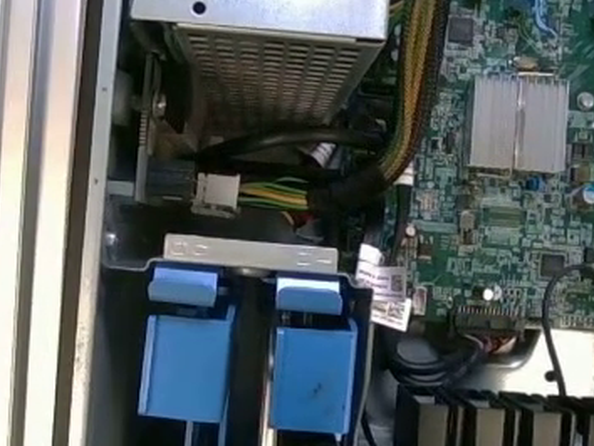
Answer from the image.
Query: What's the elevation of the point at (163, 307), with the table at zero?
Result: approximately 15.8cm
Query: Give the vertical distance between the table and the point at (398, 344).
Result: approximately 2.6cm
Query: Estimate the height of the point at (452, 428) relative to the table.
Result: approximately 10.4cm
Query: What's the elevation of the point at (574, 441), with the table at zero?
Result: approximately 10.4cm
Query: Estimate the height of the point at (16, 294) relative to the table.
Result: approximately 0.0cm
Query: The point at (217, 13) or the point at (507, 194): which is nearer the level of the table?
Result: the point at (507, 194)
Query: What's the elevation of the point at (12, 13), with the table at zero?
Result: approximately 0.0cm
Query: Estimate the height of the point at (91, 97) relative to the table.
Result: approximately 17.7cm
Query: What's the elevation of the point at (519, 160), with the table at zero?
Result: approximately 3.9cm
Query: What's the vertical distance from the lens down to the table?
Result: approximately 33.1cm
